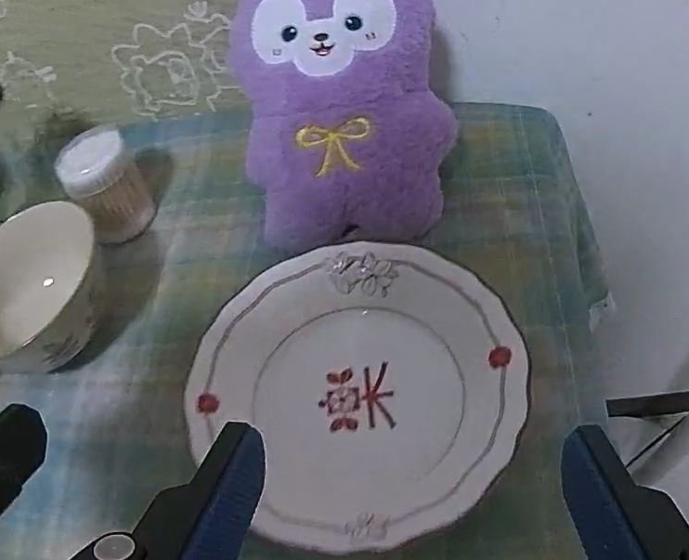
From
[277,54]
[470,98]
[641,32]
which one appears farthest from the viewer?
[470,98]

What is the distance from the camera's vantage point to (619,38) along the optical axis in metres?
0.388

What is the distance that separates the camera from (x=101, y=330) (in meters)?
0.373

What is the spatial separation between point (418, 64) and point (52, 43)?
0.330m

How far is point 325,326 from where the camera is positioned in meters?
0.330

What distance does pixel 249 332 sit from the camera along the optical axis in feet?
1.044

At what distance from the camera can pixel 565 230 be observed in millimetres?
353

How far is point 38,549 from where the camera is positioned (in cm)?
27.9

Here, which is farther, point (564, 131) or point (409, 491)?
point (564, 131)

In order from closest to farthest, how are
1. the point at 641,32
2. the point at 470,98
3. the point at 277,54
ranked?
the point at 277,54
the point at 641,32
the point at 470,98

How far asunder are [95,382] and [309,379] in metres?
0.148

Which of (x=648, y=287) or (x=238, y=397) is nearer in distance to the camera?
(x=238, y=397)

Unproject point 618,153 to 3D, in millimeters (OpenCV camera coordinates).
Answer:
(253, -119, 480)

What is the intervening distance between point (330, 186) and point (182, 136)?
204 millimetres

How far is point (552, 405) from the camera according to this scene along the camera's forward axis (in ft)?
0.924

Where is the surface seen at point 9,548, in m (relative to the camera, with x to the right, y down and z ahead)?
(-0.212, 0.162, 0.281)

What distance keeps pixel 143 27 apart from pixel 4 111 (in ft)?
0.435

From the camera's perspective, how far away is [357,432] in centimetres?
29.2

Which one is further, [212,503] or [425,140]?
[425,140]

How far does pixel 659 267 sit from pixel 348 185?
0.454m

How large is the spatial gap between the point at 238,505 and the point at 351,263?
0.235 m

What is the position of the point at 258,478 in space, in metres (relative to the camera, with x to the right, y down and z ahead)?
(-0.019, 0.041, 0.115)

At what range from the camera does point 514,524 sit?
0.816 feet
